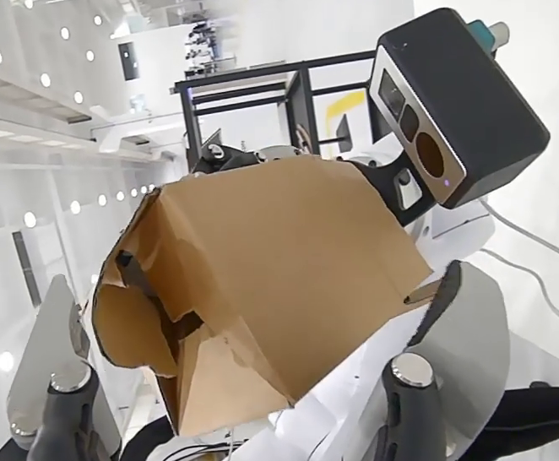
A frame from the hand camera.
Order point (541, 237) and point (224, 260) by distance to the camera: which is closest? Tell me briefly.
In the comparison between point (541, 237) and point (224, 260), the closer to the camera is point (224, 260).
From where the camera stands, is point (309, 353) or point (418, 422) closer? Tell me briefly.
Out of point (309, 353) and point (418, 422), closest to the camera is point (418, 422).
farther from camera: point (464, 189) or point (540, 230)? Tell me briefly.
Of point (464, 189) and point (540, 230), the one with the larger depth is point (540, 230).
Quick one: depth of point (306, 252)? Tell me briefly.
Seen from the camera, point (306, 252) lies at a depth of 153mm.
Let me check the distance from point (464, 189) to point (418, 422). Tell me briefly.
From point (464, 189) to point (418, 422) it is 98mm.
